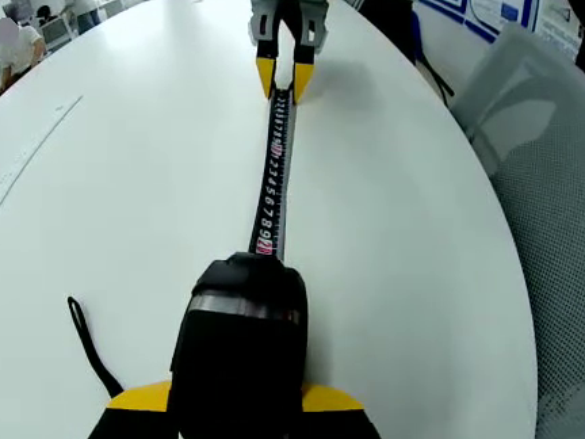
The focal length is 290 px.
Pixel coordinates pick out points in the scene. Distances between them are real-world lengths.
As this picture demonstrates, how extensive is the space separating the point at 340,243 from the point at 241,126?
0.174m

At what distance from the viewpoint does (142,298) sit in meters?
0.178

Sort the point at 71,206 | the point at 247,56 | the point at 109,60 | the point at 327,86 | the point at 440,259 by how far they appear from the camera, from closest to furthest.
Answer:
1. the point at 440,259
2. the point at 71,206
3. the point at 327,86
4. the point at 247,56
5. the point at 109,60

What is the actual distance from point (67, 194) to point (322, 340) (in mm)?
298

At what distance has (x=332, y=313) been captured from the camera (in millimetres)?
178

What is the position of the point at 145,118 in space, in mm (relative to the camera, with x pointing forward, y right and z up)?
(326, -185, 140)

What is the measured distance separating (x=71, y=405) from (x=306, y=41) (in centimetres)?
42.0

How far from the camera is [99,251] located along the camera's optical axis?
0.660ft

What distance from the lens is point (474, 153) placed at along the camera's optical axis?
0.972 ft

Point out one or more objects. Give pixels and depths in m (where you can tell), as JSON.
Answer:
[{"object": "case", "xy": [239, 351], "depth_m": 0.083}, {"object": "mesh chair", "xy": [584, 236]}, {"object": "blade", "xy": [275, 168], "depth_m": 0.255}, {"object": "power strip", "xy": [26, 161], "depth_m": 0.297}, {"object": "strap", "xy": [90, 344], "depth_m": 0.149}]

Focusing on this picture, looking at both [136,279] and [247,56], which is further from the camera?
[247,56]

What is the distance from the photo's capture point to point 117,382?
0.137 m

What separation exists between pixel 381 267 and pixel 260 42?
0.903 ft

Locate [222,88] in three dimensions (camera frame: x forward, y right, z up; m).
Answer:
(0.365, -0.089, 0.186)

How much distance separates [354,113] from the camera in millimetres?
324

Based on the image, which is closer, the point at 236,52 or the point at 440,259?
the point at 440,259

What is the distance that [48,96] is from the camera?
1.530 feet

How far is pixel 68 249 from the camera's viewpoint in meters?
0.201
